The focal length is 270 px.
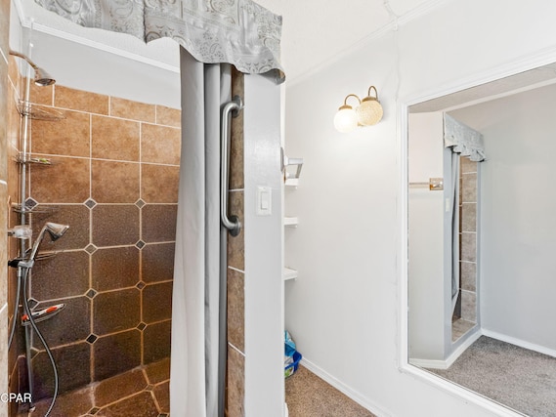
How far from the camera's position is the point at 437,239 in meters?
1.58

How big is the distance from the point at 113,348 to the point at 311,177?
189 centimetres

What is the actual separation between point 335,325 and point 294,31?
2.00 metres

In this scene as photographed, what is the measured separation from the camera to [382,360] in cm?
165

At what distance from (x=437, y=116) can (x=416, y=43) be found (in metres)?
0.42

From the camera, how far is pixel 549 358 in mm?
1240

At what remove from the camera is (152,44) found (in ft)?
6.21

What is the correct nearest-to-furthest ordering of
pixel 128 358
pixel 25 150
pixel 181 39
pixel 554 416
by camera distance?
1. pixel 181 39
2. pixel 554 416
3. pixel 25 150
4. pixel 128 358

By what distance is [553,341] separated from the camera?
4.05 ft

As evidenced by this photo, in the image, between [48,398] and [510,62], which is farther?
[48,398]

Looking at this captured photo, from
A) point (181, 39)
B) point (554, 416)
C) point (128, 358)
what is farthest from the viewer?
point (128, 358)

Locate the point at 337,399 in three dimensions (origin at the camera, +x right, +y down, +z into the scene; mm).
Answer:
(392, 1261, 1772)

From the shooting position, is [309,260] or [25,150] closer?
[25,150]

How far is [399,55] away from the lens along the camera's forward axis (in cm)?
158

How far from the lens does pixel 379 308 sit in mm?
1678

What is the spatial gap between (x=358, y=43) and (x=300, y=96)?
1.95ft

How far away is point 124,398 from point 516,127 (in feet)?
8.68

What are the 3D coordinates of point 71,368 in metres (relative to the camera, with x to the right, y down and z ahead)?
(-1.32, 1.03, 1.69)

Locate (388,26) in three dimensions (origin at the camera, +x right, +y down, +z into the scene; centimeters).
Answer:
(65, -108, 160)

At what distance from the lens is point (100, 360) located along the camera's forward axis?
1.80 metres

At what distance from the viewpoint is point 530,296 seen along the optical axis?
1293 millimetres

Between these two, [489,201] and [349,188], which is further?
[349,188]

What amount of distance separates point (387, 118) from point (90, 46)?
6.62 ft
